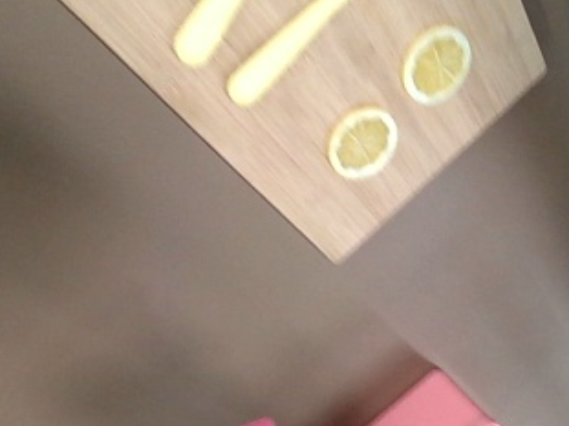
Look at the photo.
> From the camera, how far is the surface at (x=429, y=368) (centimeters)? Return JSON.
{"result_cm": 80.3}
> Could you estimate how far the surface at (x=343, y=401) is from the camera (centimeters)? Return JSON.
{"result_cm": 76.2}
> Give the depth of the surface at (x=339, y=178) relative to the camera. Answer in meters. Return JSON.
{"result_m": 0.567}
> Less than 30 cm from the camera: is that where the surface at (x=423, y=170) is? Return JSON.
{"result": false}
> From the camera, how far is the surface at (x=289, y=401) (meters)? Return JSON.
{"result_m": 0.722}
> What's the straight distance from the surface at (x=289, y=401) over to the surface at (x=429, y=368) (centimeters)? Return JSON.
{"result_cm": 18.1}
